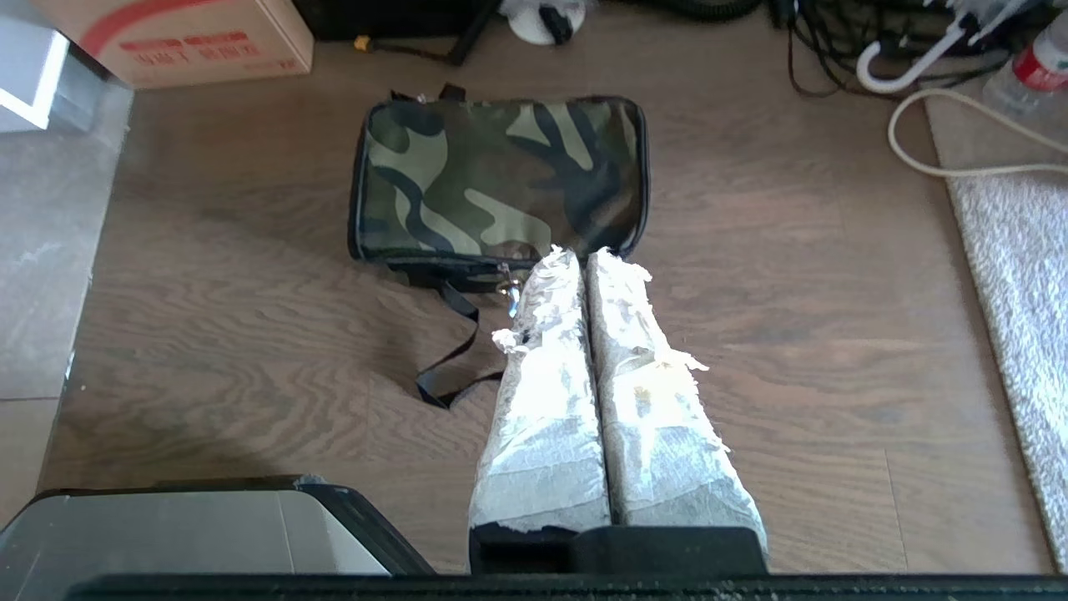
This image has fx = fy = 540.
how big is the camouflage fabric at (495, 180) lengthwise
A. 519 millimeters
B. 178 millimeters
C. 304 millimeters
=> C
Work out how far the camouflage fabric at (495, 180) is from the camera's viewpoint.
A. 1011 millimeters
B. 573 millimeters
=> B
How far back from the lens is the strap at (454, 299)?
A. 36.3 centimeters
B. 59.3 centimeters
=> B
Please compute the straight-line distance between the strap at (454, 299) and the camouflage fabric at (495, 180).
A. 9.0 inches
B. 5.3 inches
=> B
